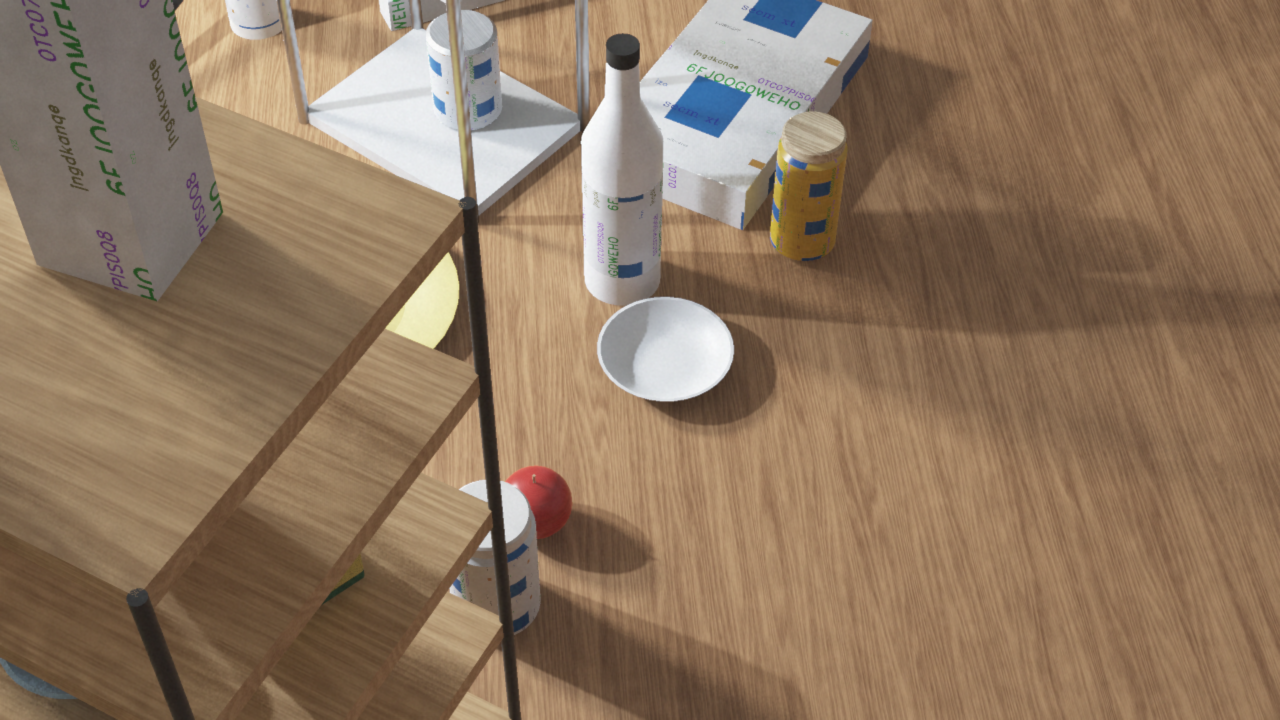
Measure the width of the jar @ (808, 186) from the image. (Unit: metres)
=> 0.06 m or so.
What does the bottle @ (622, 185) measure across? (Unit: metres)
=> The bottle @ (622, 185): about 0.07 m.
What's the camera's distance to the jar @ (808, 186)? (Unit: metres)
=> It's 1.72 m away.
